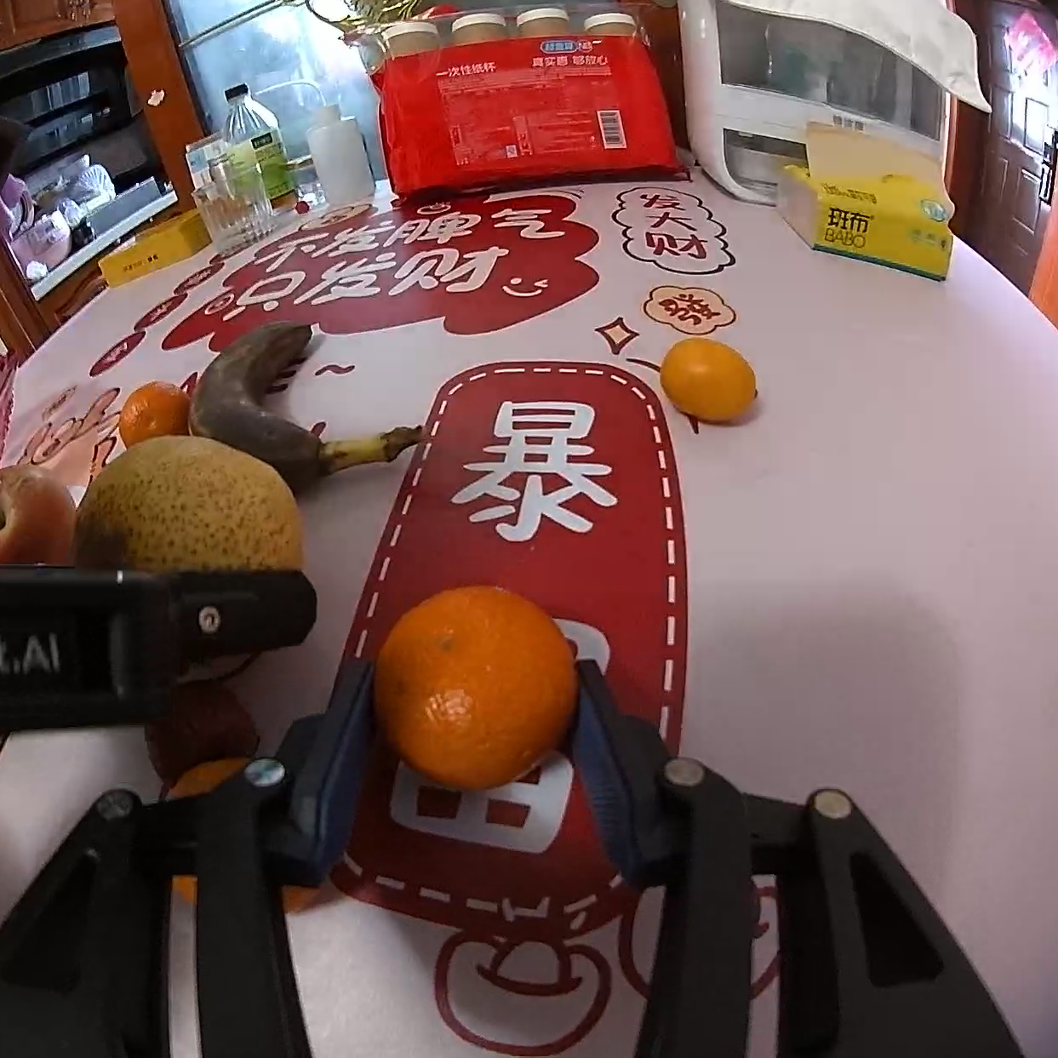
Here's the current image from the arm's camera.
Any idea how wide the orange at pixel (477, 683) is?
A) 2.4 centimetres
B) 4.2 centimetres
B)
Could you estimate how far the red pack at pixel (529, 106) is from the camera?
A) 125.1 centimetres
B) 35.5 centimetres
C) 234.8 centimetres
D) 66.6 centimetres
B)
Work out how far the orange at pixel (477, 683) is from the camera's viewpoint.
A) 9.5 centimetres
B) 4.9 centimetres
A)
